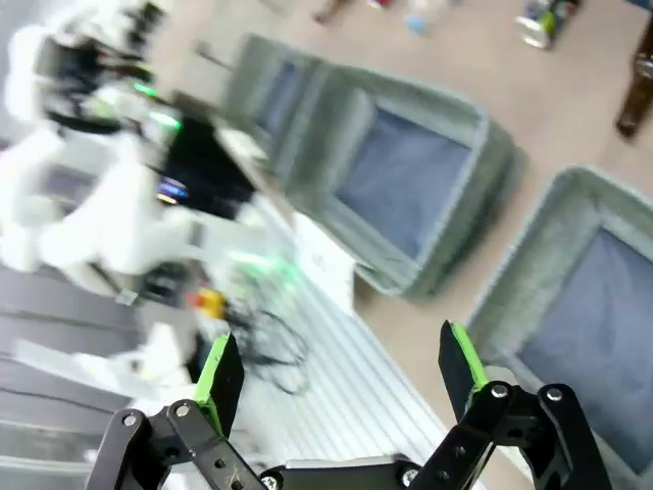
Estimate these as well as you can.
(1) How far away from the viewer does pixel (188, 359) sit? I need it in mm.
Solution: 1048 mm
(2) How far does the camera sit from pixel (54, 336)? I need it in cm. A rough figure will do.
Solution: 283 cm
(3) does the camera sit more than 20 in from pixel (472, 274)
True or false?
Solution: False
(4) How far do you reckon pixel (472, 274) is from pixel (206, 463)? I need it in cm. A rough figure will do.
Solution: 39 cm
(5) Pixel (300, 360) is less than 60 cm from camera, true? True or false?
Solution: False
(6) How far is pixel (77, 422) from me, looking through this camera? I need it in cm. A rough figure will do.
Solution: 218 cm
